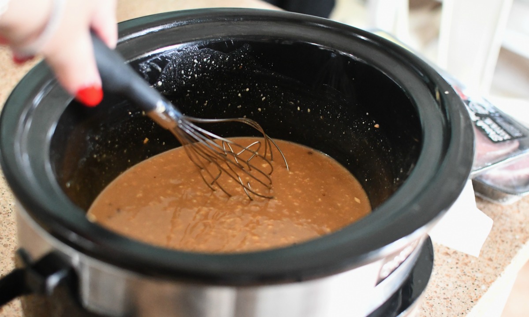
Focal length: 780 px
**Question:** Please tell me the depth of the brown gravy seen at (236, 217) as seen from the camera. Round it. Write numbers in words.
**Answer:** Sixty-one centimetres.

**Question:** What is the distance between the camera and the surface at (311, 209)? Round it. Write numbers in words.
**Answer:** Sixty-two centimetres.

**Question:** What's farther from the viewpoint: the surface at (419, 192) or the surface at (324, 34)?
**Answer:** The surface at (324, 34).

